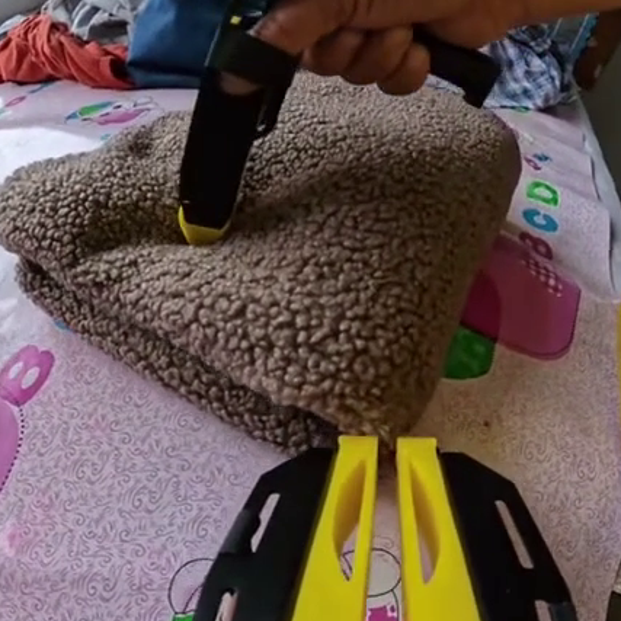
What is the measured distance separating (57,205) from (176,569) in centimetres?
20.7

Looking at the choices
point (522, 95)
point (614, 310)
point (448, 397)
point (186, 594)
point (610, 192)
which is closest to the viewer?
point (186, 594)

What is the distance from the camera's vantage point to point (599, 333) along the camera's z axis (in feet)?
1.045

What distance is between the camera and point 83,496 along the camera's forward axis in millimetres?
197

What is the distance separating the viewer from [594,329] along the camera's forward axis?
1.055ft

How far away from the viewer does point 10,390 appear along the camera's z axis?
0.778 ft

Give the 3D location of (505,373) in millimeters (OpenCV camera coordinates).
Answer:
(140, 39, 272)

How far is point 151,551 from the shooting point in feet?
0.592

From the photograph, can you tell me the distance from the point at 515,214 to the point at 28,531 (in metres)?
0.514

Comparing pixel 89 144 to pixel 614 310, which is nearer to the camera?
pixel 614 310

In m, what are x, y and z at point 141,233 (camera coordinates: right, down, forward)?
(-0.089, -0.045, 0.216)

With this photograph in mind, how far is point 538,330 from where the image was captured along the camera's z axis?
309 mm

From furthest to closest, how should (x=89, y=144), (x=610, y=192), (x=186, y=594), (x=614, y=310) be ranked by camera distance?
(x=610, y=192) → (x=89, y=144) → (x=614, y=310) → (x=186, y=594)

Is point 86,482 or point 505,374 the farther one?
point 505,374

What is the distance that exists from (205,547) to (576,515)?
22.7cm

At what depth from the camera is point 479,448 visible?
22.2 centimetres

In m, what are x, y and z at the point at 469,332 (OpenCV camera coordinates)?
(0.117, 0.012, 0.293)

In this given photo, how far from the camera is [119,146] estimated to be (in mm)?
261

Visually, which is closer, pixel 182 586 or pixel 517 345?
pixel 182 586

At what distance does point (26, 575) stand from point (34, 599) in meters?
0.015

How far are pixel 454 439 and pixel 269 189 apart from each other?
0.177m

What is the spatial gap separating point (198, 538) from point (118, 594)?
5.3 centimetres

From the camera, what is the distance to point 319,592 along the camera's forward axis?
65 mm
